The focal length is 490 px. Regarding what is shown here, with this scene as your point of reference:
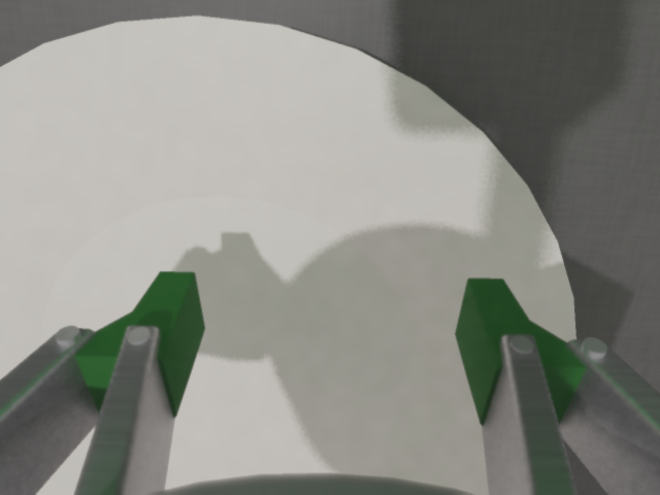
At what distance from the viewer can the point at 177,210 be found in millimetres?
163

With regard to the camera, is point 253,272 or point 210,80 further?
point 253,272

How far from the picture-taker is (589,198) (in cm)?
16.5

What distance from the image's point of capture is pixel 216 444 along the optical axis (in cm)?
20.2

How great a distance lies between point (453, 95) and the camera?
153mm

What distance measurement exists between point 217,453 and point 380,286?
0.334ft

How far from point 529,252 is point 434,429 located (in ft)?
0.270

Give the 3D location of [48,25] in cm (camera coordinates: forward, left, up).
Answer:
(14.5, 8.4, 6.7)

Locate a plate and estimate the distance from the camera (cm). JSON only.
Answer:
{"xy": [237, 193], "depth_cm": 16.0}

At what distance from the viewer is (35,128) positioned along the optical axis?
0.475ft

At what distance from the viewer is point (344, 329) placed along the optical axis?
180mm

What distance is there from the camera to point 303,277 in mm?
172

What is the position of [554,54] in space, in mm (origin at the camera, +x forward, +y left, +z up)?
(148, -68, 58)

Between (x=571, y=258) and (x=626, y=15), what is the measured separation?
0.254ft

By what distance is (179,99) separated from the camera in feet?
0.466

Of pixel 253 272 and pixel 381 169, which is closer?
pixel 381 169

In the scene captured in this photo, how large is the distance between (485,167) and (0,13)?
0.152 meters
